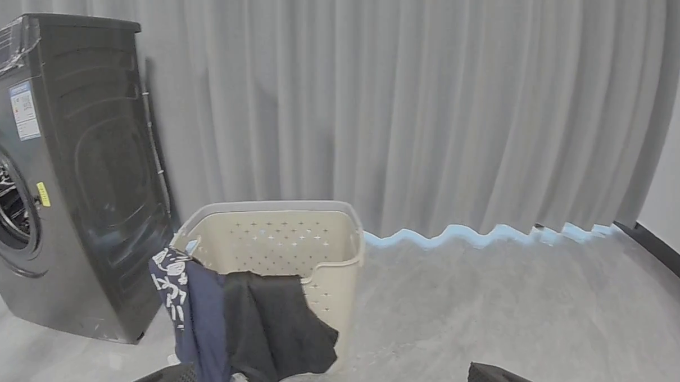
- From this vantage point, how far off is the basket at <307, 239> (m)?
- That's 0.739 meters.
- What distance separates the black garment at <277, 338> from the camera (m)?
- 0.517 meters from the camera.
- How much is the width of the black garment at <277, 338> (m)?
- 0.202 meters wide.
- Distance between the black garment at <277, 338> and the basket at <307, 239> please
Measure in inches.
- Looks like 11.2 inches.
